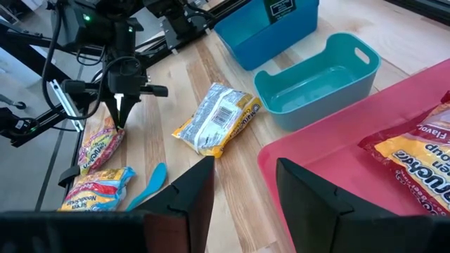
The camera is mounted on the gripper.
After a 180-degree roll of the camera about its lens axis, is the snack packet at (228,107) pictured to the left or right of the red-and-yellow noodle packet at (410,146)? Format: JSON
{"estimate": "right"}
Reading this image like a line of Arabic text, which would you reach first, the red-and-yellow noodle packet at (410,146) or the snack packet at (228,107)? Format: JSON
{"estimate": "the red-and-yellow noodle packet"}
